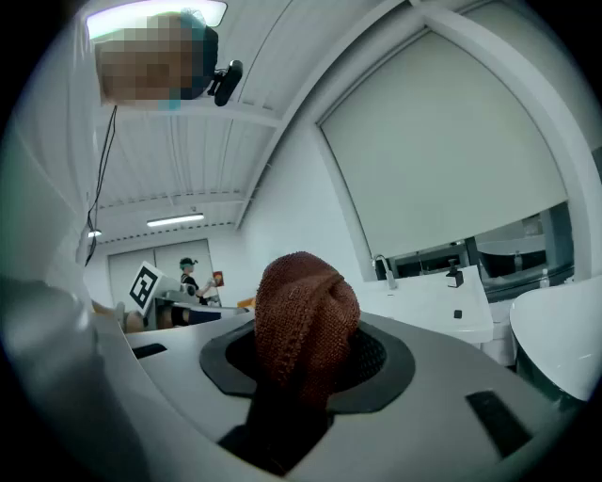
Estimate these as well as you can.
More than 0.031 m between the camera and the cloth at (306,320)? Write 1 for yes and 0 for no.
1
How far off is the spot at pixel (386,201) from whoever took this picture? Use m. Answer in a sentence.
The depth of the spot at pixel (386,201) is 0.976 m.
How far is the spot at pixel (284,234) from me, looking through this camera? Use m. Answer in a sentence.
The spot at pixel (284,234) has a depth from the camera of 1.965 m.
